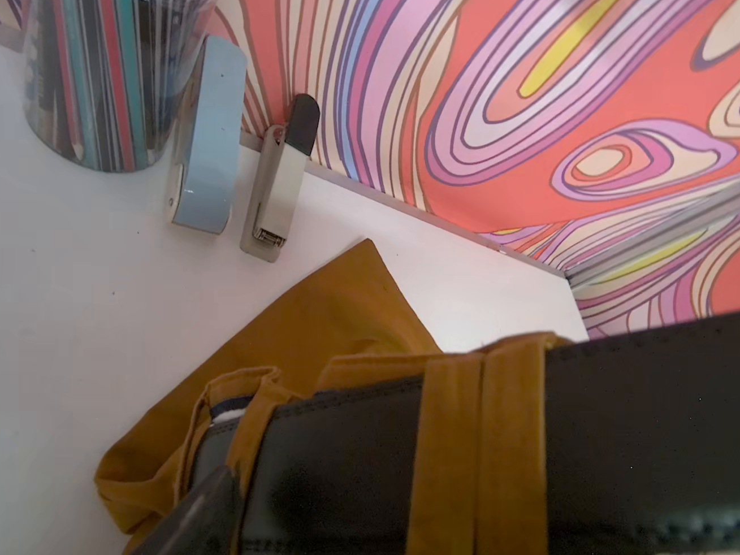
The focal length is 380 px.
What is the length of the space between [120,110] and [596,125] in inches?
19.93

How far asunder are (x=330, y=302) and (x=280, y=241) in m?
0.07

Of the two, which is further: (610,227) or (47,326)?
(610,227)

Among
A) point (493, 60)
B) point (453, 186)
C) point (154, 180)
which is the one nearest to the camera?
point (154, 180)

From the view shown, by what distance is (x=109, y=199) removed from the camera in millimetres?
276

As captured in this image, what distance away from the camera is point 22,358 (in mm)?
213

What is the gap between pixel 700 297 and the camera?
624mm

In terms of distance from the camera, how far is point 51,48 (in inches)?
8.37

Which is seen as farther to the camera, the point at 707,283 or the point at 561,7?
the point at 707,283

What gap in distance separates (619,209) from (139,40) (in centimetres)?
69.0

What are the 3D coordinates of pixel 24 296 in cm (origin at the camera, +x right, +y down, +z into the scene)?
(-19.8, 1.1, 22.5)

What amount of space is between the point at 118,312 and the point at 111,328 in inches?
0.40

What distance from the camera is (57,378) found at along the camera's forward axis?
218mm

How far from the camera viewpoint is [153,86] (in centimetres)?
24.0

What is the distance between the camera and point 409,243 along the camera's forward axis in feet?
1.56

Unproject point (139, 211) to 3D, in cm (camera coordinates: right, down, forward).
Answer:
(-16.9, -4.5, 28.5)

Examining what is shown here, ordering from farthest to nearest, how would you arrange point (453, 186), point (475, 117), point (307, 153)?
1. point (453, 186)
2. point (475, 117)
3. point (307, 153)

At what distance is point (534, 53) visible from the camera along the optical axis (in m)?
0.38

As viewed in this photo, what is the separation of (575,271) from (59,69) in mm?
835

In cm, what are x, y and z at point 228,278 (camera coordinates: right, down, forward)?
(-11.2, 0.1, 30.7)

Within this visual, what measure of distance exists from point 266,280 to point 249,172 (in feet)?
0.34

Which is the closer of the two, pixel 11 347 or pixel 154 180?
pixel 11 347

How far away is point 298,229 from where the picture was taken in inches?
14.68
